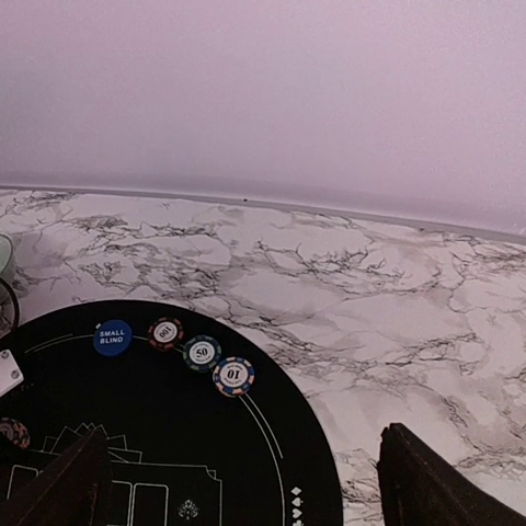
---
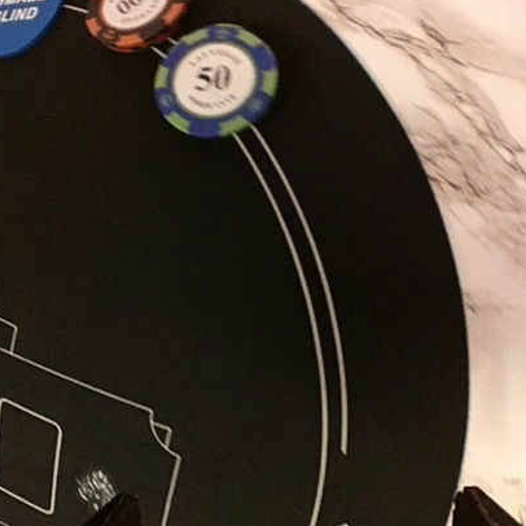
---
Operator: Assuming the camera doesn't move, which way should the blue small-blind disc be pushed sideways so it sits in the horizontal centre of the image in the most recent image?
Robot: Right.
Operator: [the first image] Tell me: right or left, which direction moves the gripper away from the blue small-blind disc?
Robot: Right.
